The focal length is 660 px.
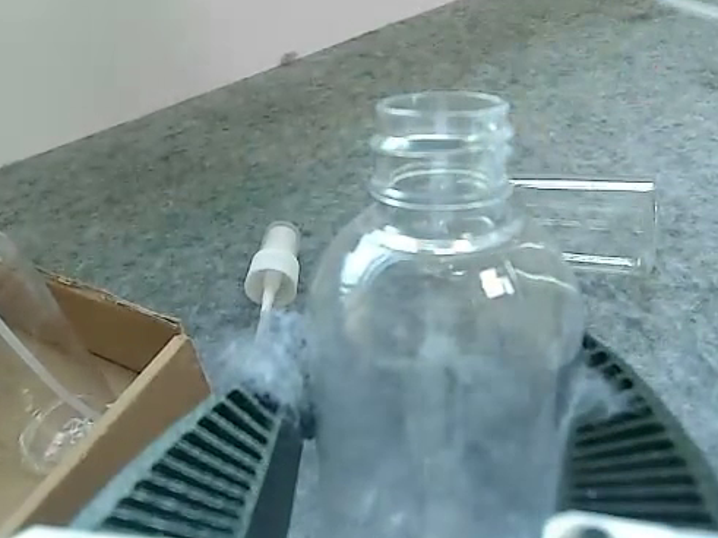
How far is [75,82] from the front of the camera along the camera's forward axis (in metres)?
0.418

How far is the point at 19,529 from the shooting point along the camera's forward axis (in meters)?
0.184

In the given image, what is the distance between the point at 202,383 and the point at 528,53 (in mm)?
324

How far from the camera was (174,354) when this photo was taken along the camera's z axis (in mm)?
225

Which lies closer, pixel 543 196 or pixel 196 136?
pixel 543 196

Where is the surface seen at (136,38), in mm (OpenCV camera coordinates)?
(-144, -150, 424)

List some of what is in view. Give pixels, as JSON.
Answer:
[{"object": "open bottle", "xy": [446, 326]}]

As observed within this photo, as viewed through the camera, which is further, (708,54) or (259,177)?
(708,54)

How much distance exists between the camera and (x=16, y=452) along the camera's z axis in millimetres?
252

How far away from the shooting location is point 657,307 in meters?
0.266

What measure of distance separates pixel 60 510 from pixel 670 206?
27.8 cm

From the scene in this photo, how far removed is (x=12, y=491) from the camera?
0.240 meters

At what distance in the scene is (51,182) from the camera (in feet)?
1.310

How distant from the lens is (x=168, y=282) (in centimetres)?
31.7

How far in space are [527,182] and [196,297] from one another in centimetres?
17.5

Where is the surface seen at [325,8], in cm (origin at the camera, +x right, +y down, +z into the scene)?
(-2.5, -19.1, 47.8)

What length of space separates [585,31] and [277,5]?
0.216 m

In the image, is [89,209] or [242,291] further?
[89,209]
